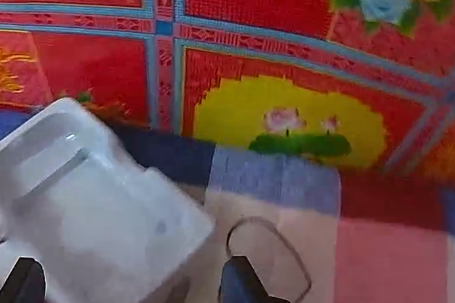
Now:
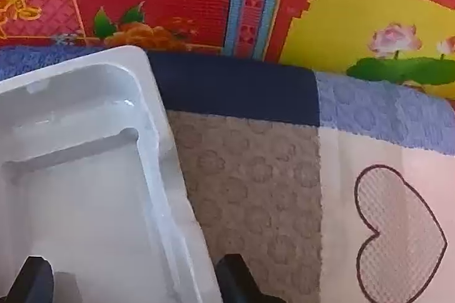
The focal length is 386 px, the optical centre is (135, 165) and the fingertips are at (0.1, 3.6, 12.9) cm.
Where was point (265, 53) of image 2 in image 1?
[181, 129]
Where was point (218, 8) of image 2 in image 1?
[141, 96]
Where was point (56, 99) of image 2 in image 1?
[37, 144]
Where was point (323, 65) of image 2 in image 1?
[230, 139]
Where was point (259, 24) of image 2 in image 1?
[172, 108]
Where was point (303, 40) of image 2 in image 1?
[209, 120]
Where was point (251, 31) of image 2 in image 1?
[168, 113]
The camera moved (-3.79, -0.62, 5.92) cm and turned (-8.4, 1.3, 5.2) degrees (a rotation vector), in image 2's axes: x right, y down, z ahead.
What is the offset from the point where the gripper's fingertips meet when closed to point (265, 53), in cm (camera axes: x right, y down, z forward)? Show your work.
Same point in image 1: (181, 129)
Lens distortion: too large to triangulate
Estimated depth ≈ 15.2 cm
Right of the camera ≈ 5.5 cm
Down from the camera ≈ -4.8 cm
Offset = (right, down, depth) − fingertips = (5.5, -4.8, 15.2) − (0.1, 3.6, 12.9) = (5.4, -8.4, 2.3) cm
Between the fingers? no
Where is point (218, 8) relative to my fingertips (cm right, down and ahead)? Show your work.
Same point in image 1: (141, 96)
Lens distortion: significant, but it mostly cancels in the depth
With the camera's turn undone = (141, 96) rotated by (8.4, -1.3, -5.2) degrees = (123, 36)
Shift in x = 123 − 218 = -95 px
Pixels from centre = 123 − 135 = -12 px
Depth = (focal length × move right − pixels from centre × move ahead) / shift = (386 × (-3.79) − (-12) × 5.92) / (-95) = (-1462.94 − (-71.04)) / (-95) = -1391.9 / (-95) = 14.7 cm
Right of the camera ≈ 3.4 cm
Down from the camera ≈ -6.4 cm
Offset = (right, down, depth) − fingertips = (3.4, -6.4, 14.7) − (0.1, 3.6, 12.9) = (3.3, -10.0, 1.8) cm
Between the fingers? no
